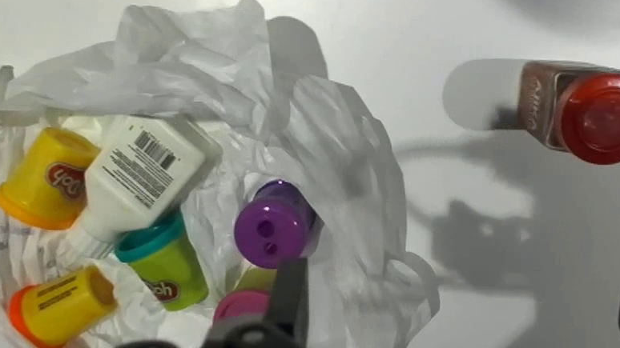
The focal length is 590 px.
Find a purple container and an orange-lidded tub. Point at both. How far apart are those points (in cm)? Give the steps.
Purple container: at (271, 228), depth ≈ 36.5 cm
Orange-lidded tub: at (70, 306), depth ≈ 40.5 cm
Difference in the image plane ≈ 15.5 cm
Depth difference = 40.5 - 36.5 = 4.0 cm
Straight-line distance = √(difference in the image plane² + depth difference²) = √(15.5² + 4.0²) = 16.0 cm
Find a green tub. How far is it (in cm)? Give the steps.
Pixel: (183, 274)
Opposite edges: (145, 228), (185, 308)
Apparent span = √((185 - 145)² + (308 - 228)²) = 89 px
True span ≈ 6.1 cm
Depth = focal length × true span / apparent span = 590 × 6.1 / 89 = 40.4 cm
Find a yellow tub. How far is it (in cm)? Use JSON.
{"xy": [45, 174], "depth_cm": 37.9}
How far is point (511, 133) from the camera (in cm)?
39.5
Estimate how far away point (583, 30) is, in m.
0.372
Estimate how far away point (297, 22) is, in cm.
38.2
